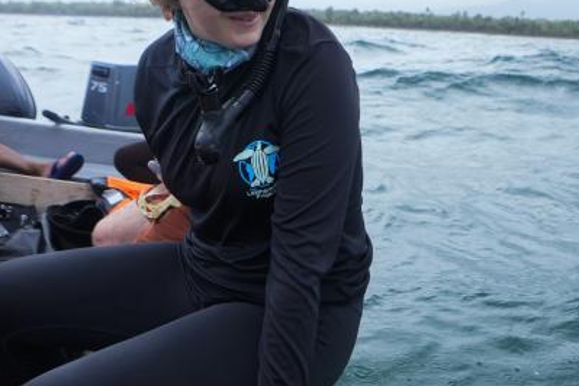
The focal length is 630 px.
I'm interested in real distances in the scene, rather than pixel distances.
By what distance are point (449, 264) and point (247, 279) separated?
3.43 meters

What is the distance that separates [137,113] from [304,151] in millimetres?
704

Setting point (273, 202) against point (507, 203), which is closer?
point (273, 202)

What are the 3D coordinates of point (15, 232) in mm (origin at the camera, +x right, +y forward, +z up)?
(-1450, 3517, -205)

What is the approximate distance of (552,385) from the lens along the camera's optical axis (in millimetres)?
3264

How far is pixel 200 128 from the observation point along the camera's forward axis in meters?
1.63

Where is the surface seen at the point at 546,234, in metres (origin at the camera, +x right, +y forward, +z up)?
(2.25, 5.31, -0.36)

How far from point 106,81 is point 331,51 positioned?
16.2ft

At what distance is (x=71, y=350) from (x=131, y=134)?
3754 millimetres

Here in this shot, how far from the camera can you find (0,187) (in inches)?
162

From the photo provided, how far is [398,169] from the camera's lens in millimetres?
7867

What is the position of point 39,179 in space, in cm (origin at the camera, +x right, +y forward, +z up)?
(-153, 406, 10)

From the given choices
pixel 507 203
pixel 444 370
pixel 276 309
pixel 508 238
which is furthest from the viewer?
pixel 507 203

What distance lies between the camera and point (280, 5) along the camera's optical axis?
1552 millimetres

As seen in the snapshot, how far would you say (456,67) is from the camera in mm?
20043

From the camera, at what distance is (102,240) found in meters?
2.71

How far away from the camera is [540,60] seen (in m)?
21.6

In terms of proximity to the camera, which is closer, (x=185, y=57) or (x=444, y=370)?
(x=185, y=57)

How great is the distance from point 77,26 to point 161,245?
49.8 meters

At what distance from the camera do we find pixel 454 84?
51.5 feet

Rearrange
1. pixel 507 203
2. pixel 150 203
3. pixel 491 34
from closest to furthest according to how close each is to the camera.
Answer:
pixel 150 203 < pixel 507 203 < pixel 491 34

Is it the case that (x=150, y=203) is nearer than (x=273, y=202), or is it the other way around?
(x=273, y=202)

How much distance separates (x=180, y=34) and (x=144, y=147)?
2.48 m
